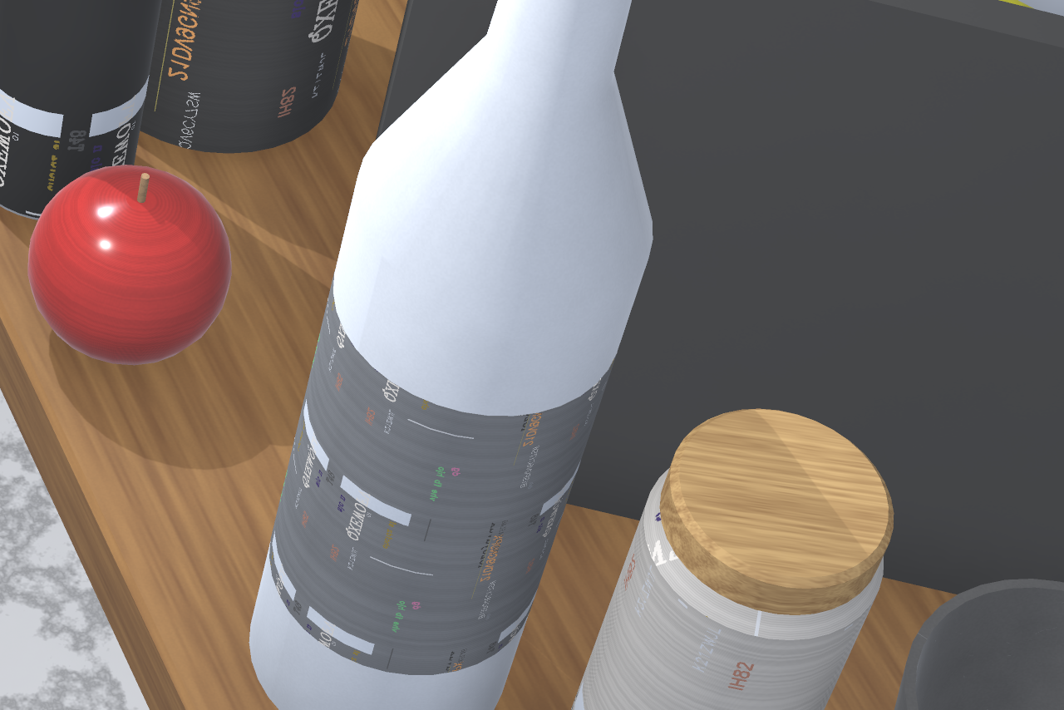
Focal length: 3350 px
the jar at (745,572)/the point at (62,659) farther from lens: the point at (62,659)
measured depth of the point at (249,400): 1029 millimeters
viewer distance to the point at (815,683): 869 millimeters
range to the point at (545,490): 878 millimeters
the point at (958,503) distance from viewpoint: 1006 millimeters
